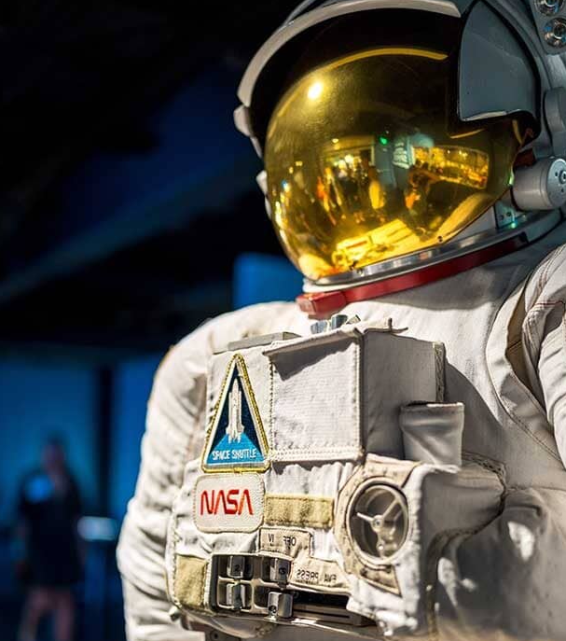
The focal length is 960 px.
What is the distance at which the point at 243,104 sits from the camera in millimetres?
1273

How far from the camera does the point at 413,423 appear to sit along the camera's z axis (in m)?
0.91

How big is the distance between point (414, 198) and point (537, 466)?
314 mm

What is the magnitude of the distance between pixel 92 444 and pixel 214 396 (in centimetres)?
722

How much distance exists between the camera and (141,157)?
11.1 feet

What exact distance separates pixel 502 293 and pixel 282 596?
0.39 meters

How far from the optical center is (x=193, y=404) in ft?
4.30

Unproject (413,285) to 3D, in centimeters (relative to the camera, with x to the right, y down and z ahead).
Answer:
(15, -4, 107)

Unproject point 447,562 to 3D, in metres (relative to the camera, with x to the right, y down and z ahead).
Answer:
(0.14, 0.21, 0.84)

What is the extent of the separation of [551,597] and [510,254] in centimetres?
38

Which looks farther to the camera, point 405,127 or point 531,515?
point 405,127

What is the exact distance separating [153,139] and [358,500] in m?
2.55

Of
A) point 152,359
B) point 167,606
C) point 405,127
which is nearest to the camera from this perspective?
point 405,127

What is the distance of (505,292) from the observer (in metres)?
1.01

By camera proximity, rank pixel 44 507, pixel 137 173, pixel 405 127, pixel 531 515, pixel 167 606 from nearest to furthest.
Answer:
1. pixel 531 515
2. pixel 405 127
3. pixel 167 606
4. pixel 137 173
5. pixel 44 507

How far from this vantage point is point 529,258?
1039 millimetres

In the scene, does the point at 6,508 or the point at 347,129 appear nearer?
the point at 347,129

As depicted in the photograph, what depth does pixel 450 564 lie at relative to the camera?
2.76 feet

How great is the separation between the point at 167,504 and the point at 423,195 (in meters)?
0.57

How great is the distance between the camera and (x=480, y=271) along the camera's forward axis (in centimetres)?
105

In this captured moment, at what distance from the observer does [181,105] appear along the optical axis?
3.07m

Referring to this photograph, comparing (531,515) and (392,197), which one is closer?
(531,515)

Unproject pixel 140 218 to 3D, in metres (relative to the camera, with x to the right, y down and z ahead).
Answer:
(-0.51, -0.36, 3.42)
